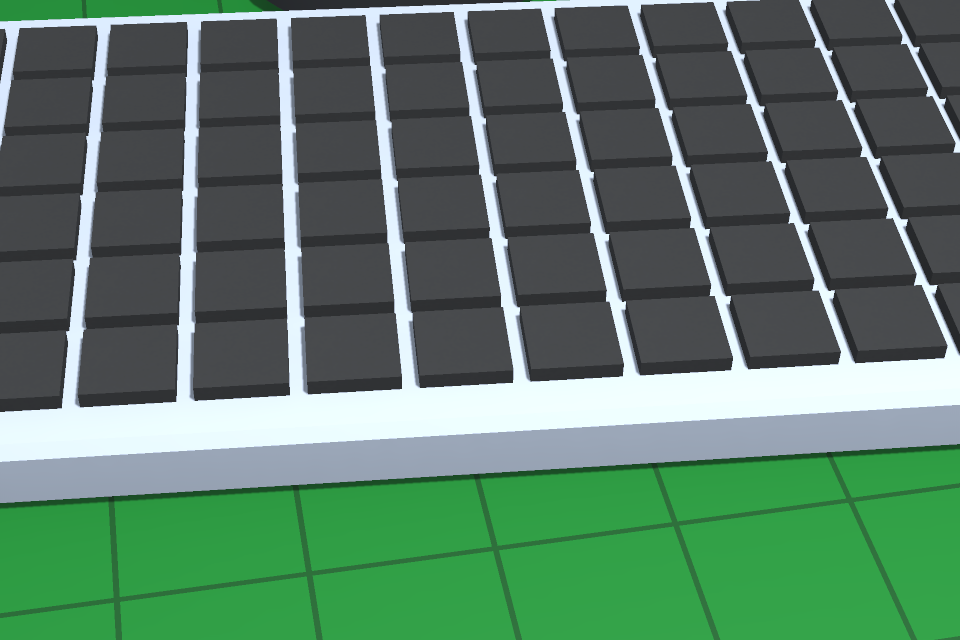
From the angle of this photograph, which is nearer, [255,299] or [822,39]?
[255,299]

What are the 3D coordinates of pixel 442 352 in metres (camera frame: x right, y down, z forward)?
(-0.006, 0.006, 0.304)

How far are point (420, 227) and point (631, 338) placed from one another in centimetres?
4.6

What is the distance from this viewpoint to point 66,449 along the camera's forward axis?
29.0 cm

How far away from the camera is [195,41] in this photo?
0.377 metres

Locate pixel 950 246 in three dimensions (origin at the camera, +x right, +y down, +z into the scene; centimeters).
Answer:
(8.7, -1.4, 32.7)

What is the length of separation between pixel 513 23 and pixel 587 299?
0.284ft

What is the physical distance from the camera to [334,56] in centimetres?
36.8

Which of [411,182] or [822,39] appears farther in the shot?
[822,39]

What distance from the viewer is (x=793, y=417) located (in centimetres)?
30.2

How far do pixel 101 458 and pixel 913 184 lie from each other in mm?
162

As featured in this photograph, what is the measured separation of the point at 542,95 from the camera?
0.360 metres

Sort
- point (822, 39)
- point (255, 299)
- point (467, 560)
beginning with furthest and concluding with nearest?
1. point (822, 39)
2. point (255, 299)
3. point (467, 560)

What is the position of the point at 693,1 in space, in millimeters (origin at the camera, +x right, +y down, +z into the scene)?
(47, -71, 392)

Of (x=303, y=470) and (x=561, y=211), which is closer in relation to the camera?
(x=303, y=470)

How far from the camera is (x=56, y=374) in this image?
29.8 centimetres

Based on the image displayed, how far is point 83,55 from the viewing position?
1.203 ft

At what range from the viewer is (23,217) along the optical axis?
1.075 feet

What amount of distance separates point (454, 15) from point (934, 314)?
12.9 cm

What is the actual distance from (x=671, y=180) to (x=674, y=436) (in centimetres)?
6.0

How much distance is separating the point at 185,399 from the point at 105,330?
0.067ft

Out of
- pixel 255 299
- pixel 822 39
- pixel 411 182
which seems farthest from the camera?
pixel 822 39

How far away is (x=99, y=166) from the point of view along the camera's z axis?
339 mm
